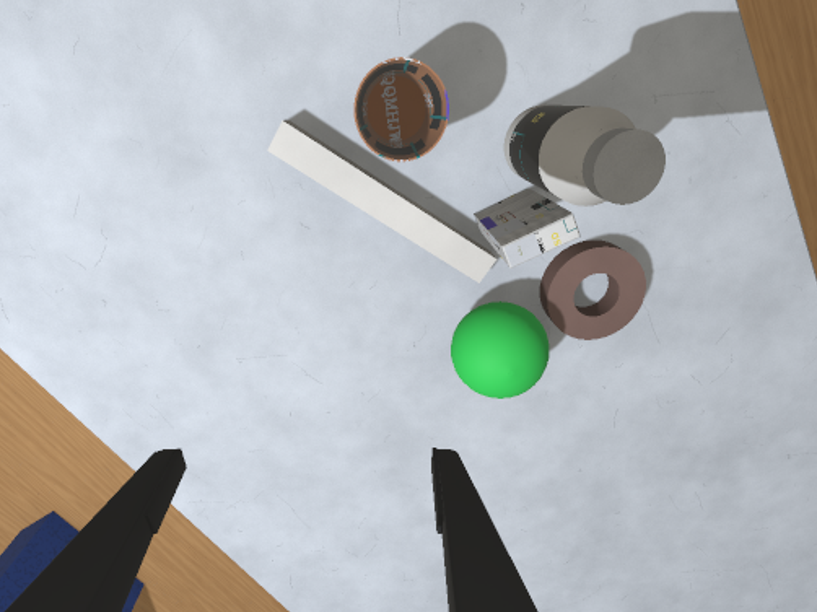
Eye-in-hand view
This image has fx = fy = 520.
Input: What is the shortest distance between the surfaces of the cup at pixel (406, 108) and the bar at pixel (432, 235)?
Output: About 0.8 inches
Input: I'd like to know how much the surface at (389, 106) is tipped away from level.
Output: About 0 degrees
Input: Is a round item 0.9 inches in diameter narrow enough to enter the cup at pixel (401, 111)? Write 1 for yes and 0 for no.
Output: 1
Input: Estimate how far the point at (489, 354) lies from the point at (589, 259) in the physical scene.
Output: About 3.8 inches
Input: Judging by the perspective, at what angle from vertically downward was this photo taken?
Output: About 21 degrees
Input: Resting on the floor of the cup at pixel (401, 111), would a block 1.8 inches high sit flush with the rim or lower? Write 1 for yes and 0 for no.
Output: 1
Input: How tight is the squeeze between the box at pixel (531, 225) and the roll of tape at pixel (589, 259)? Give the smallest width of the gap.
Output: About 1.5 inches
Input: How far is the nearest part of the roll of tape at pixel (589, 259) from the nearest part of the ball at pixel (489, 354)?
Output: About 0.4 inches
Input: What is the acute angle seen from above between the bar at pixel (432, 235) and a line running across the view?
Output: About 33 degrees
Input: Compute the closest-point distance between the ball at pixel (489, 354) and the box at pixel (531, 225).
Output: About 1.7 inches
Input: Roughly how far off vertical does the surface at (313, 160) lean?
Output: About 90 degrees
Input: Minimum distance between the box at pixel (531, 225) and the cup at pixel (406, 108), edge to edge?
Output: About 2.3 inches
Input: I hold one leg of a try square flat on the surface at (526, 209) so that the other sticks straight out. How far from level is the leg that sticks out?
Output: About 0 degrees
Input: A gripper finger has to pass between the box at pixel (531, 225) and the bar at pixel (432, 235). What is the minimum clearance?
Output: About 0.3 inches
